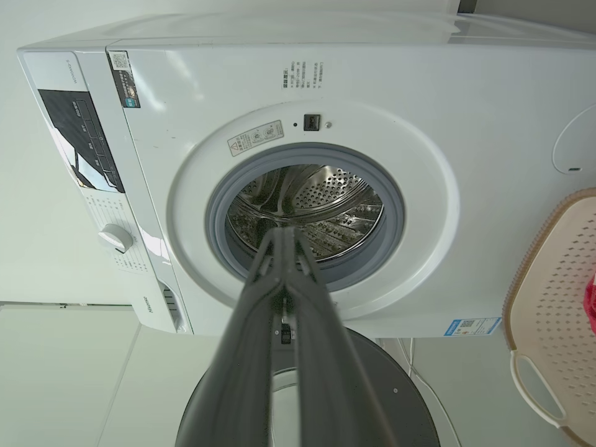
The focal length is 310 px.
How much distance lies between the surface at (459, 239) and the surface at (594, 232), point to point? 17.5 cm
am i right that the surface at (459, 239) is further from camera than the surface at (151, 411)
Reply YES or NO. NO
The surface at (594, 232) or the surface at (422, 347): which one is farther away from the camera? The surface at (422, 347)
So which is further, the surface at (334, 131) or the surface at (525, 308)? The surface at (525, 308)
